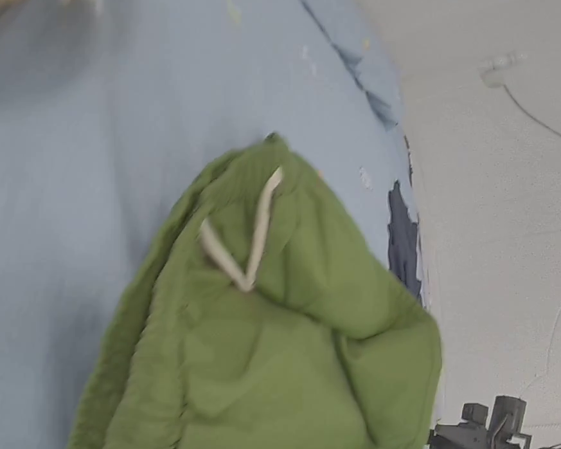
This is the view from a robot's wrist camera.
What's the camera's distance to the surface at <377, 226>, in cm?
around 63.9 cm

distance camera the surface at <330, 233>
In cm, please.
around 25.0 cm

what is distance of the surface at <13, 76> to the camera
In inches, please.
around 5.3 in

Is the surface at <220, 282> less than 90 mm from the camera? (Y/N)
N

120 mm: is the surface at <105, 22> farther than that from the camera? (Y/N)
Y

